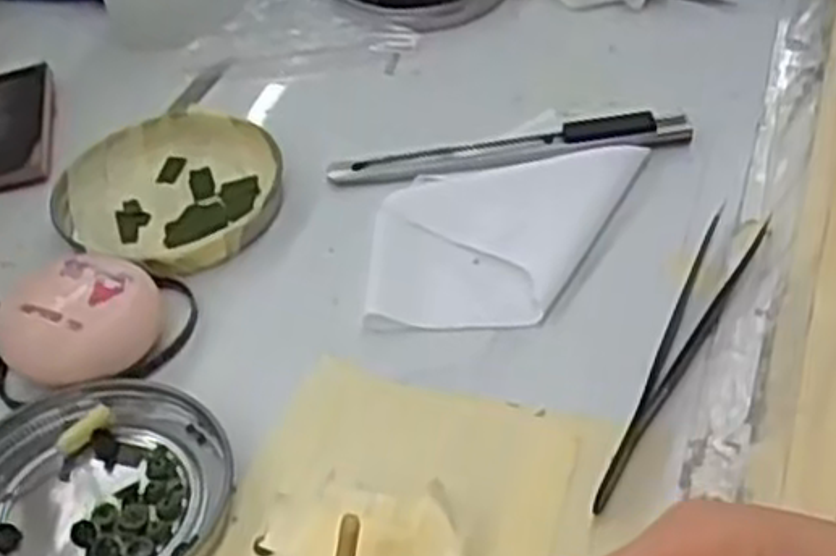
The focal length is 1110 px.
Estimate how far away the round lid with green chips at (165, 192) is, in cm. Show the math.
Opposite edges: (52, 192), (282, 192)
Actual size across the view: about 8.1 cm
Apparent size = 282 - 52 = 230 px
Depth = focal length * actual size / apparent size = 1110 * 8.1 / 230 = 39.1 cm
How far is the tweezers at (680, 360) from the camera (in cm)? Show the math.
Opposite edges: (765, 219), (594, 517)
Actual size across the view: about 10.1 cm
Apparent size = sqrt((765 - 594)^2 + (517 - 219)^2) = 344 px
Depth = focal length * actual size / apparent size = 1110 * 10.1 / 344 = 32.6 cm
